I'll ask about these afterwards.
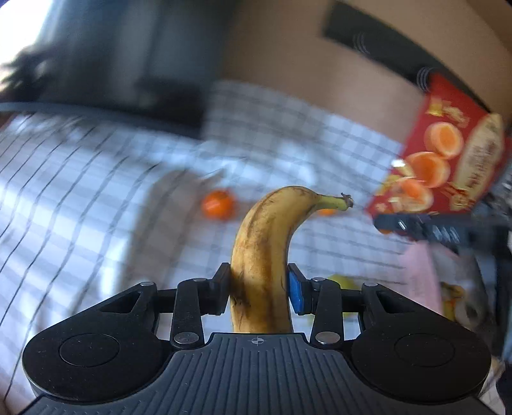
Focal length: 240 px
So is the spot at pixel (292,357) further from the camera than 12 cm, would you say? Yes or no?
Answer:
No
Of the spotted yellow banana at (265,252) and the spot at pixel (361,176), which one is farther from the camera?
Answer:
spot at pixel (361,176)
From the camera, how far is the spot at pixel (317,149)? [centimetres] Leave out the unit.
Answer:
44.0
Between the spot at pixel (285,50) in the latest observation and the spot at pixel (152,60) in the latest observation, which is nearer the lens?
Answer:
spot at pixel (152,60) in the latest observation
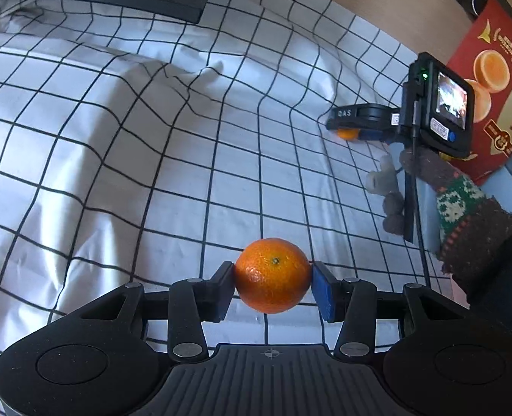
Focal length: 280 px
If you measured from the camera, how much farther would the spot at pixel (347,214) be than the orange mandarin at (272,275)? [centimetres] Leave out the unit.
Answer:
16.3
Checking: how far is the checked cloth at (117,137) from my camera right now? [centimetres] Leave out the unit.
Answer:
20.2
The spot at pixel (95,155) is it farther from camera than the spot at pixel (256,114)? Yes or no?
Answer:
No
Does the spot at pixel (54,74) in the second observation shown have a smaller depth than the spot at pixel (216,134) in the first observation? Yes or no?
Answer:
Yes
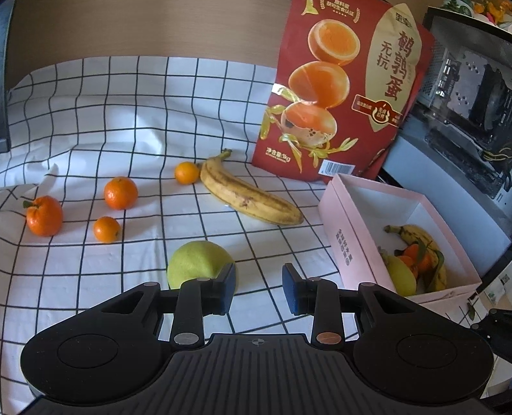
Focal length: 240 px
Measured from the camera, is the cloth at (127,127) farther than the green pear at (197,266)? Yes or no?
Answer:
Yes
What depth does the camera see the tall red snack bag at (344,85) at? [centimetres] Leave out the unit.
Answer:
29.8
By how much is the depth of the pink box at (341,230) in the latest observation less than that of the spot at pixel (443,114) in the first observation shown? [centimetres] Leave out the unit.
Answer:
4.4
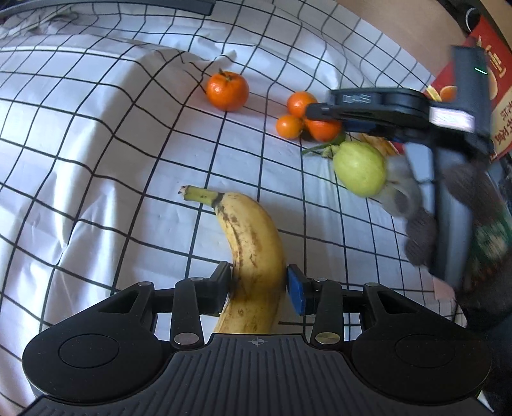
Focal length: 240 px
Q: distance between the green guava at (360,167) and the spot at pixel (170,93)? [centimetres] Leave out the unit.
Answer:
21.0
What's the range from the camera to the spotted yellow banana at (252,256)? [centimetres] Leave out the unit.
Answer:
13.0
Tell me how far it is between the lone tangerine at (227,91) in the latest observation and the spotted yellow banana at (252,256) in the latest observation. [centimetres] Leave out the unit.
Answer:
17.7
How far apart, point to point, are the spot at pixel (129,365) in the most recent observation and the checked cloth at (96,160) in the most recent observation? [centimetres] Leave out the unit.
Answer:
15.9
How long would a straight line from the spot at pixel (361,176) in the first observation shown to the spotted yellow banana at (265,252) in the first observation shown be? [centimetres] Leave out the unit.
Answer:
44.9
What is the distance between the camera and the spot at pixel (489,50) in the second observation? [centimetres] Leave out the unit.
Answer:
27.2
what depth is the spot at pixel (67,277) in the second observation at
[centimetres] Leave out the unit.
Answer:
14.1
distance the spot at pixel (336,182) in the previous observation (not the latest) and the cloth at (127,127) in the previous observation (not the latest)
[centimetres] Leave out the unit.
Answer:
29.3
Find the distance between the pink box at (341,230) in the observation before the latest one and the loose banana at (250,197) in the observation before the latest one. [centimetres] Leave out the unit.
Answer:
11.4
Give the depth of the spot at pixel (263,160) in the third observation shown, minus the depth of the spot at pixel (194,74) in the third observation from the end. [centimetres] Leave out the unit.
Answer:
9.3
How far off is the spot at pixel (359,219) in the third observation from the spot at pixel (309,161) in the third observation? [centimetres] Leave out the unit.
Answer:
15.7
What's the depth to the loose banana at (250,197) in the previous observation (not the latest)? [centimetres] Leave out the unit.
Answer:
28.7
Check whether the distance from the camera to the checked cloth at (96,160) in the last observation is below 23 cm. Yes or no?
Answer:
Yes
